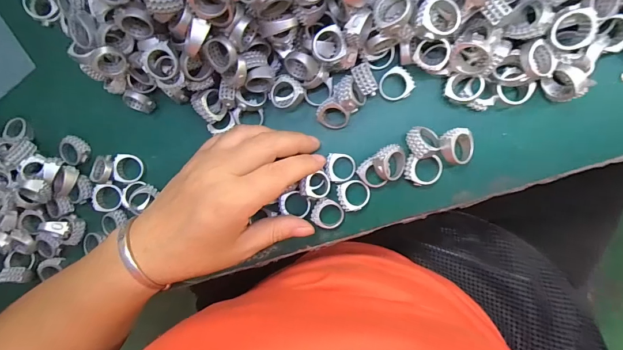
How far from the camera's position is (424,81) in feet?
0.847

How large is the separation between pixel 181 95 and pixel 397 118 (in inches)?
6.50

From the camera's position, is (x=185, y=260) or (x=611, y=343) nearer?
(x=185, y=260)

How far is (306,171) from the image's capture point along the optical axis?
0.237 metres

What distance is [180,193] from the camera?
220 millimetres

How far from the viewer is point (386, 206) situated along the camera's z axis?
0.884ft

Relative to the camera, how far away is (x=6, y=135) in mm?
285

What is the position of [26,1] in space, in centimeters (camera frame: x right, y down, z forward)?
(-22.2, -13.5, 25.3)

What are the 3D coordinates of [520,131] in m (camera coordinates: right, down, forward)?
(0.147, -0.031, 0.258)

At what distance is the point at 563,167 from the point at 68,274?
0.366m

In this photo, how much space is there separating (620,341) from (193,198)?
1142 millimetres

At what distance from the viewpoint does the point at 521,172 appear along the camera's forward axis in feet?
0.851

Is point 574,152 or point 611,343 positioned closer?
point 574,152

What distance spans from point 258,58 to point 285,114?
4.8cm

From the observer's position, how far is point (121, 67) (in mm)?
237

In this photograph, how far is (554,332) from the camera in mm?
308

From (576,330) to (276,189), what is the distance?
11.17 inches

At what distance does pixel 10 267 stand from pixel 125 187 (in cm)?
13.9

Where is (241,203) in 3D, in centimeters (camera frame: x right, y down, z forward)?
(-4.3, 1.7, 20.9)

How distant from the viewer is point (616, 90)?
0.821 feet

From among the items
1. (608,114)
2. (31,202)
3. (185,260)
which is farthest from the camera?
(31,202)

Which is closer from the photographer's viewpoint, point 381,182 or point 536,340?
point 381,182

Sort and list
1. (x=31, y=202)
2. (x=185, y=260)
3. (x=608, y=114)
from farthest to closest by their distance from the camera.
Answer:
(x=31, y=202)
(x=608, y=114)
(x=185, y=260)
